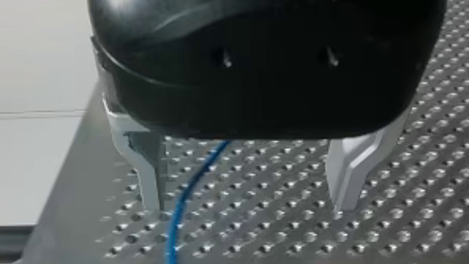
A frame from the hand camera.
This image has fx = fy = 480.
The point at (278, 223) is 0.0 cm above the tabletop.
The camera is 25.2 cm above the tabletop.
